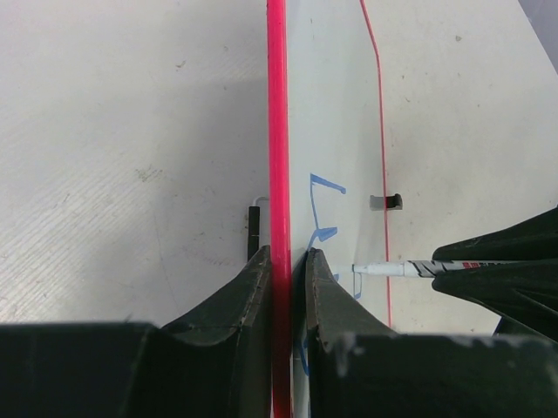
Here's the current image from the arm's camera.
**Checking: how far is the spot at (403, 198) from my camera right now? (in m) Leave out the unit.**
0.44

**Checking: how far is the spot at (78, 252) from my camera right now? (in m) Leave out the unit.**
0.29

**Checking: how far is the spot at (481, 293) from my camera right now? (in m) Leave out the unit.**
0.20

**Checking: how far is the spot at (449, 290) from my camera right now? (in m) Leave out the unit.**
0.21

**Checking: how far is the spot at (76, 82) from my camera right now? (in m) Leave out the unit.**
0.30

**Checking: how far is the spot at (145, 270) from my camera right now? (in m) Leave out the unit.**
0.31

**Where along the depth axis is the spot at (187, 92), counting from the camera? (in m) Leave out the unit.**
0.34

**Distance between the spot at (145, 270) and the spot at (449, 290) please
(in m) Leave out the unit.**
0.23

